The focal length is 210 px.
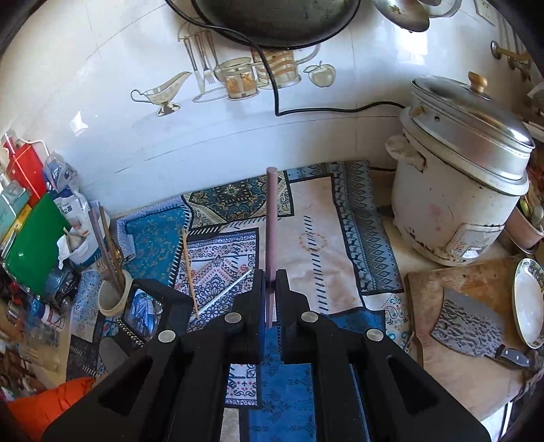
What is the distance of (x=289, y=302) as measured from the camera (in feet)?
0.289

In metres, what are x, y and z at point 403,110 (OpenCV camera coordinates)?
(0.226, -0.187, 0.252)

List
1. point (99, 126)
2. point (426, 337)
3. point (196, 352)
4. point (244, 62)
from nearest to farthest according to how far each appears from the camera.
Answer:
point (196, 352)
point (426, 337)
point (244, 62)
point (99, 126)

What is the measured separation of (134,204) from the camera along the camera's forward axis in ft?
1.631

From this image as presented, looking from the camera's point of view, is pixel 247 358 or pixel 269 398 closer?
pixel 247 358

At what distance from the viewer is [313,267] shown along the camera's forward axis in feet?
1.120

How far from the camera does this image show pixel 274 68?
0.272m

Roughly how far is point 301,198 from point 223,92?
0.265 meters

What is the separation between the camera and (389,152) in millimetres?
244

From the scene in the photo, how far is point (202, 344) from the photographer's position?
0.203 feet

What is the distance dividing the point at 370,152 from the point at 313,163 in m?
0.126

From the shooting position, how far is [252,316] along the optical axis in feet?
0.262

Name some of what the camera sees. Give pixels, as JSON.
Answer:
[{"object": "purple chopstick", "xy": [271, 221]}]

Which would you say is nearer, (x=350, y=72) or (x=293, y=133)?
(x=350, y=72)

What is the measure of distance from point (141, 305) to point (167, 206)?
13.56 inches

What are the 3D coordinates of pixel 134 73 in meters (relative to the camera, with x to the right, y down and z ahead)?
(-0.240, -0.277, 0.250)

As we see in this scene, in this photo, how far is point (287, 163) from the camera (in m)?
0.415

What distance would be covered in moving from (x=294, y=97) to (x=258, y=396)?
18.56 inches
